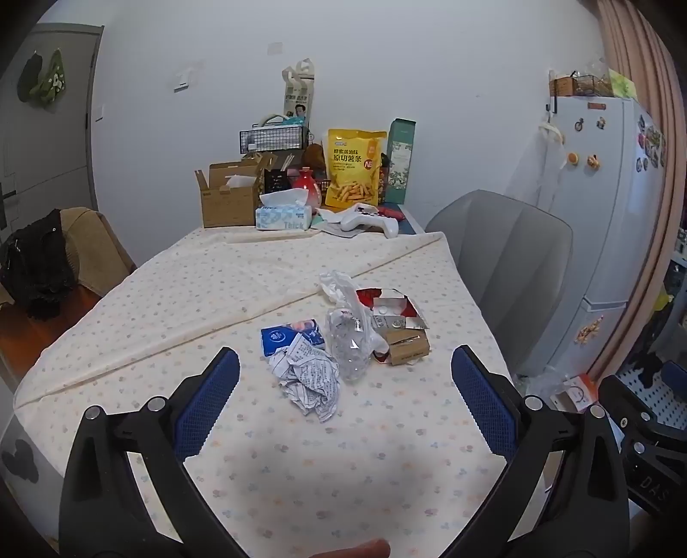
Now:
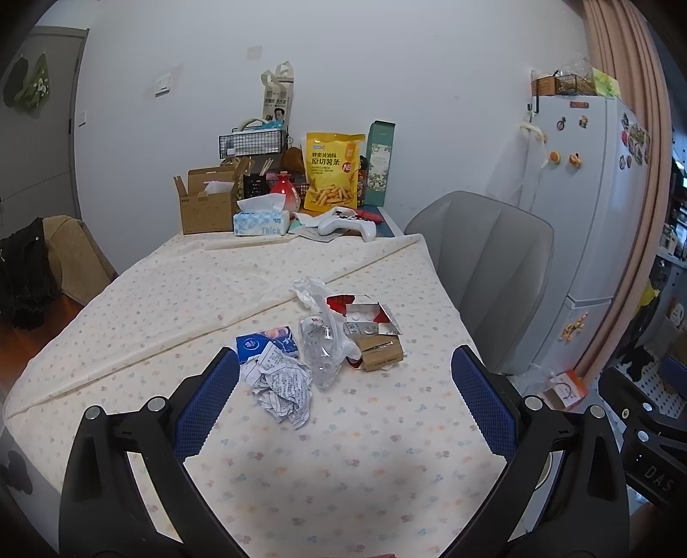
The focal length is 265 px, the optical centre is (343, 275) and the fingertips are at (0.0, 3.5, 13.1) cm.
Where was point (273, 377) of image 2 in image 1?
[302, 368]
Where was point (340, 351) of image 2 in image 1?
[369, 343]
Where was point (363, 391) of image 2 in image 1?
[389, 384]
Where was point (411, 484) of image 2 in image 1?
[435, 478]
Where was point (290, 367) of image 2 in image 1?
[319, 359]
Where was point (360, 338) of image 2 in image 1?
[388, 332]
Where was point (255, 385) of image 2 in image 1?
[283, 376]
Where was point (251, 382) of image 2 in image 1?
[279, 373]
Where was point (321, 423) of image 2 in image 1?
[347, 415]
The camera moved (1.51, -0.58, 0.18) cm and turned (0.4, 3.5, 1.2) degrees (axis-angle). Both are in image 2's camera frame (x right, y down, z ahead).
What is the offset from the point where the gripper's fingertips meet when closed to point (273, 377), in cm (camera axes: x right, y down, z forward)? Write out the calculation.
Match in image 1: (302, 368)
Lens distortion: too large to triangulate
Estimated depth ≈ 23.1 cm
Right of the camera ≈ -6.6 cm
Down from the camera ≈ 9.7 cm
From the fingertips = (right, down, depth) − fingertips = (-6.6, 9.7, 23.1) − (0.0, 3.5, 13.1) = (-6.6, 6.2, 10.0) cm
Between the fingers? no
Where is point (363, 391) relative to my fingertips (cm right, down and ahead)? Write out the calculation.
Match in image 1: (389, 384)
Lens distortion: too large to triangulate
Estimated depth ≈ 28.0 cm
Right of the camera ≈ 2.3 cm
Down from the camera ≈ 13.2 cm
From the fingertips = (right, down, depth) − fingertips = (2.3, 13.2, 28.0) − (0.0, 3.5, 13.1) = (2.3, 9.7, 14.9) cm
Between the fingers? no
